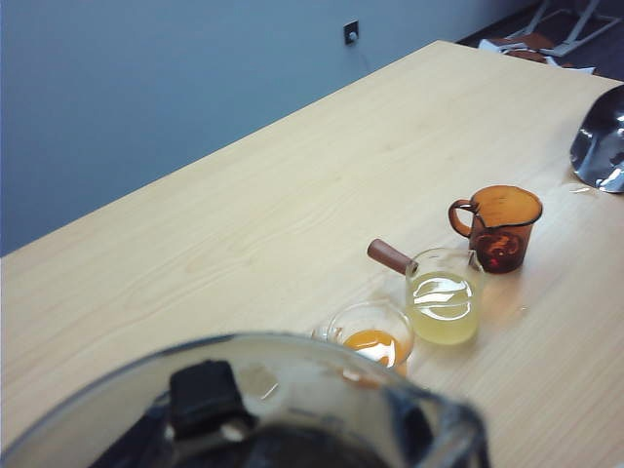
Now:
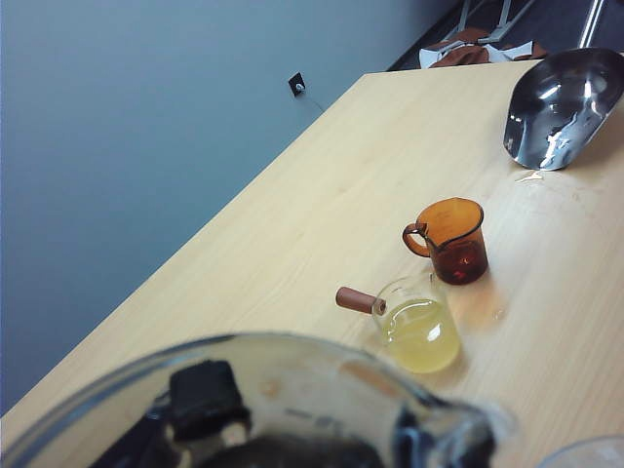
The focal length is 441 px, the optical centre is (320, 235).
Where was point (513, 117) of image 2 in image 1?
[583, 130]
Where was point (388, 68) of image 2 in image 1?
hidden
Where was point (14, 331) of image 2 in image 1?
[4, 187]
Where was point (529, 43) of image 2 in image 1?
[591, 68]
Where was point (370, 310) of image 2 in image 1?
[402, 269]
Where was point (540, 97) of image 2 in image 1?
[618, 118]
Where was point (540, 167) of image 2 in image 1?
[598, 185]
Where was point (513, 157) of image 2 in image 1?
[574, 168]
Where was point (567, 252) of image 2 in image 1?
[605, 273]
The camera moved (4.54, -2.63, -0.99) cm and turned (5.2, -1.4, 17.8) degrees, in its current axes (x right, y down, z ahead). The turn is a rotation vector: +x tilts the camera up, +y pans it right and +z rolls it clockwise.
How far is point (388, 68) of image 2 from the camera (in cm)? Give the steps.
Same point in image 1: hidden, so can't triangulate
Estimated depth ≈ 260.6 cm
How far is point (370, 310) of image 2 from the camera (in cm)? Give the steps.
Same point in image 1: (402, 269)
Lens distortion: small
Without the rotation = (402, 269) rotated by (-5.2, 1.4, -17.8) degrees = (427, 280)
Shift in x = 427 - 370 = 57 px
Pixels from centre = 427 - 320 = 107 px
Depth = (focal length * move right - pixels from centre * move ahead) / shift = (441 * 4.54 - 107 * (-0.99)) / 57 = (2002.14 - (-105.93)) / 57 = 2108.07 / 57 = 37.0 cm
